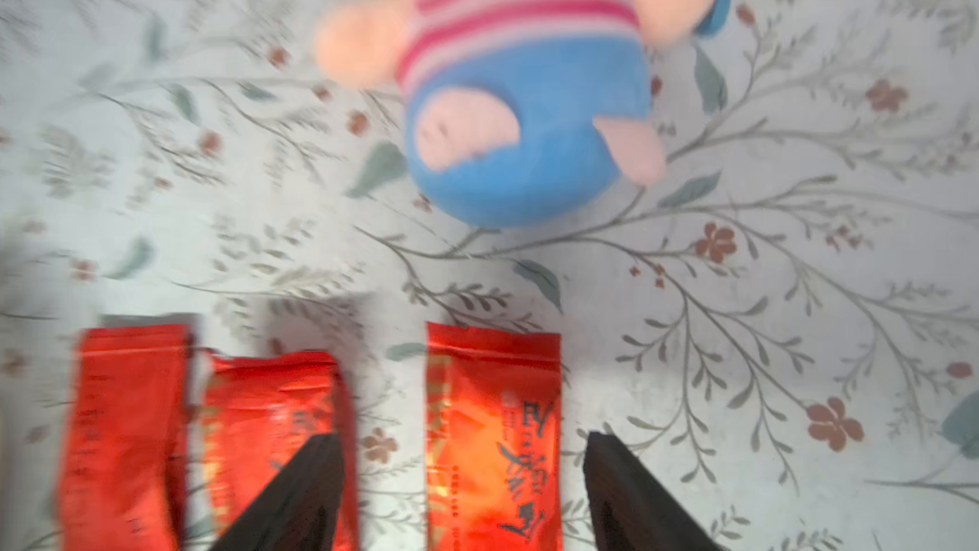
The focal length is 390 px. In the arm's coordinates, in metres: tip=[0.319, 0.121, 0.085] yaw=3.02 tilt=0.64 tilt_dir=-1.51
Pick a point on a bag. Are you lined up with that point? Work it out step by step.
Bag: pixel (492, 451)
Where the gripper would land if it went straight down: (484, 403)
Error right in the picture ≈ 0.002 m
Error up in the picture ≈ -0.017 m
Picture right, in the arm's axes = (cos(yaw), sin(yaw)) = (cos(3.02), sin(3.02)) = (-0.993, 0.121)
Picture up, in the arm's axes = (-sin(yaw), cos(yaw)) = (-0.121, -0.993)
Move = error right * picture right + error up * picture up = 0.002 * (-0.993, 0.121) + (-0.017) * (-0.121, -0.993) = (0.000, 0.017) m
New position = tip + move = (0.319, 0.121) + (0.000, 0.017) = (0.319, 0.138) m
Length of the move = sqrt(0.000^2 + 0.017^2) = 0.017 m
Lined up (within 0.02 m)? 0.017 < 0.02, so yes
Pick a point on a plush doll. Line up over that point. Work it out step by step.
Plush doll: pixel (507, 26)
Where the gripper would land if it went straight down: (484, 403)
Error right in the picture ≈ 0.011 m
Error up in the picture ≈ 0.107 m
Picture right, in the arm's axes = (cos(yaw), sin(yaw)) = (cos(3.02), sin(3.02)) = (-0.993, 0.121)
Picture up, in the arm's axes = (-sin(yaw), cos(yaw)) = (-0.121, -0.993)
Move = error right * picture right + error up * picture up = 0.011 * (-0.993, 0.121) + 0.107 * (-0.121, -0.993) = (-0.024, -0.105) m
New position = tip + move = (0.319, 0.121) + (-0.024, -0.105) = (0.295, 0.016) m
Length of the move = sqrt((-0.024)^2 + (-0.105)^2) = 0.108 m
Lined up to begin with (within 0.02 m)? 0.108 >= 0.02, so no
